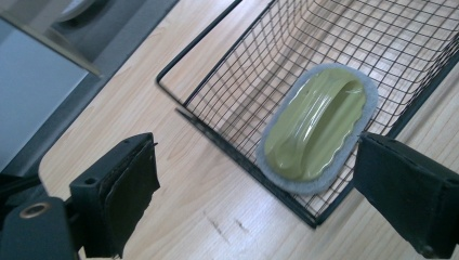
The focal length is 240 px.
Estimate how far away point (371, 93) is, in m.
0.22
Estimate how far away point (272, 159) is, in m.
0.21
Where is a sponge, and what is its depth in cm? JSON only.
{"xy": [314, 128], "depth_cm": 19.8}
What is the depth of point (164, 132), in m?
0.30
